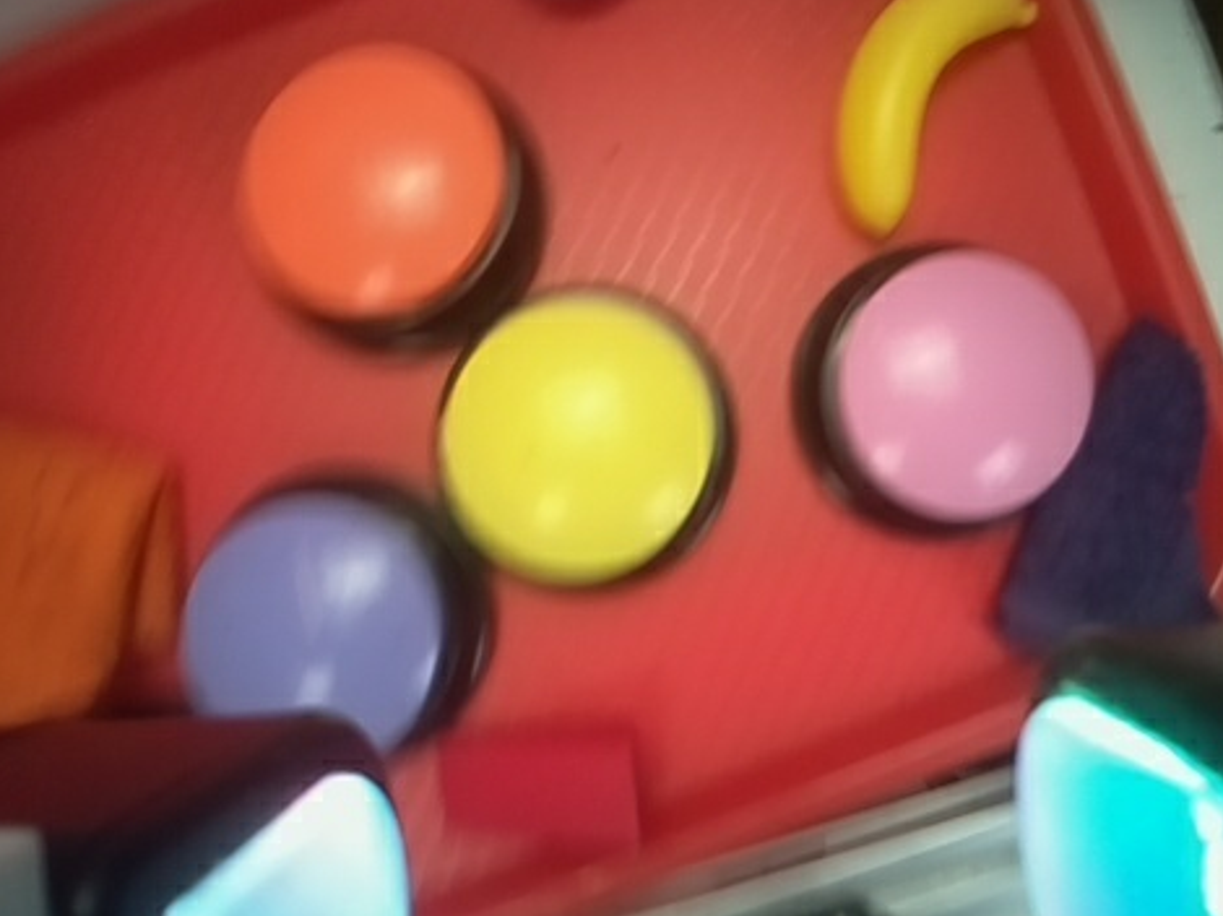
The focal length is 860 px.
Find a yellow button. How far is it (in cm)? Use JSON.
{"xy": [578, 435], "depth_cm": 22.5}
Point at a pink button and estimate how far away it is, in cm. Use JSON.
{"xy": [961, 383], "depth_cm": 22.8}
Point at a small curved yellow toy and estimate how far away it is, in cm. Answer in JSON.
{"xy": [912, 76], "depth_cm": 24.6}
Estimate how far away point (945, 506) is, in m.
0.232
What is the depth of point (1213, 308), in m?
0.274
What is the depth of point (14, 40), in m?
0.245
